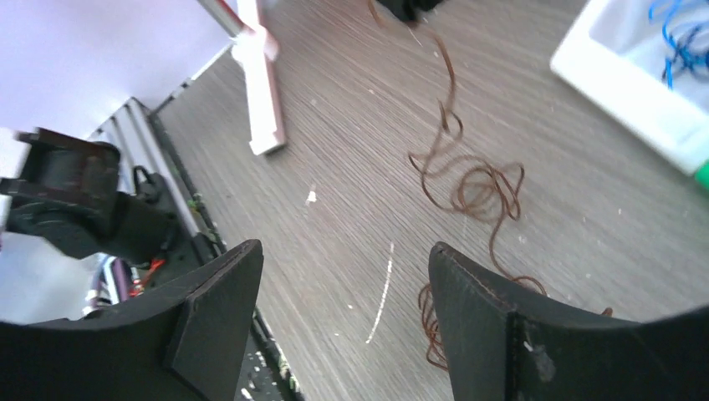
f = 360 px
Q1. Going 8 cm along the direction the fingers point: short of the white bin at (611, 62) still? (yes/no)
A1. Yes

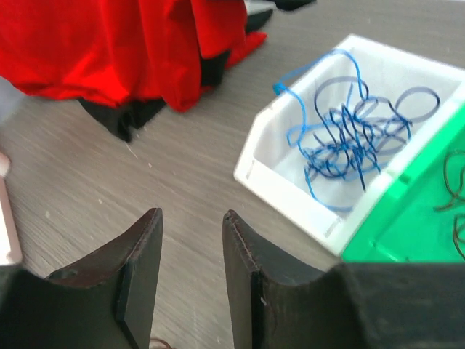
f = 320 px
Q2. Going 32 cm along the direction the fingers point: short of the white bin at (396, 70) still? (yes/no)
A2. No

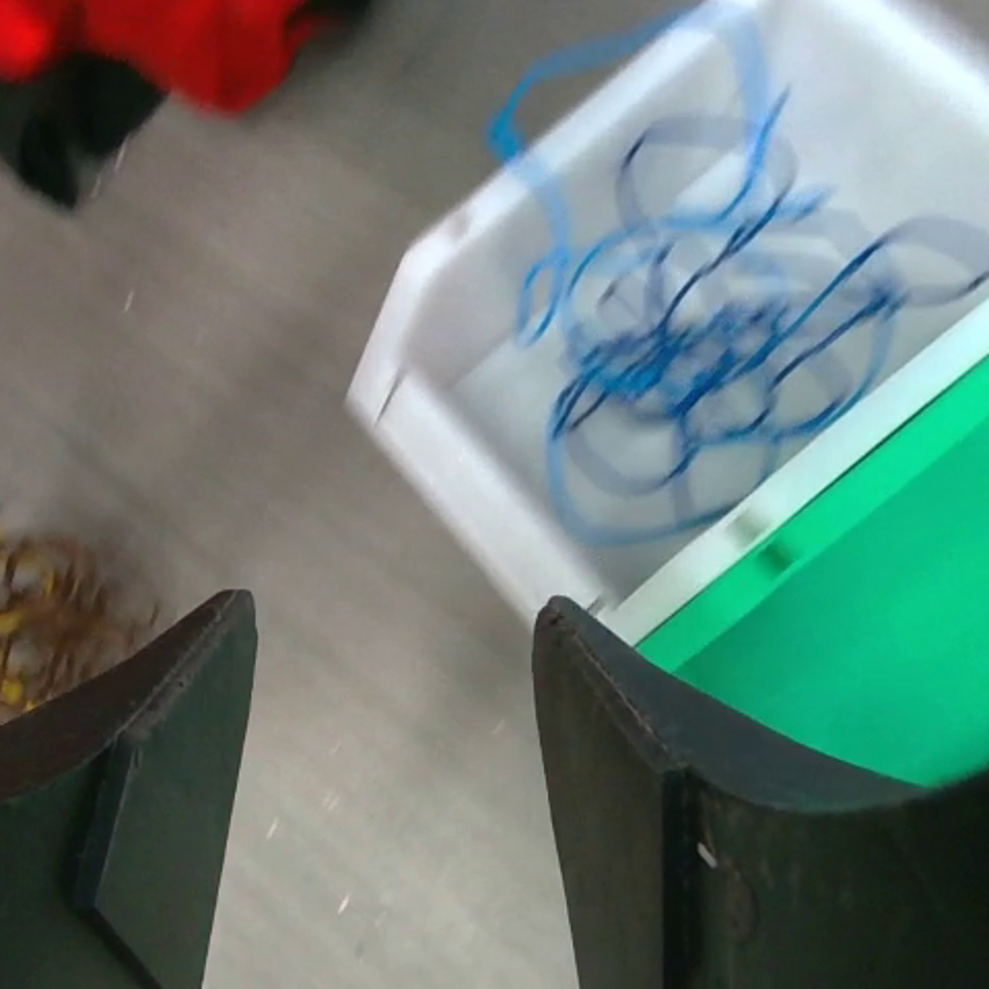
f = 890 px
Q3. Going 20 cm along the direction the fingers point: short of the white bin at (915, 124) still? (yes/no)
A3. No

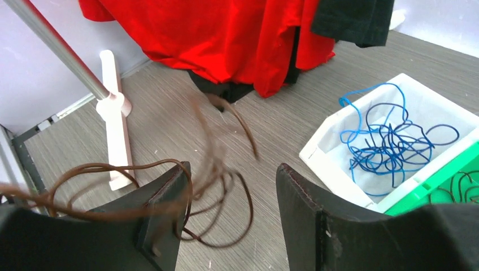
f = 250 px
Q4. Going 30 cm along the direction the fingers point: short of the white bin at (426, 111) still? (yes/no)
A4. No

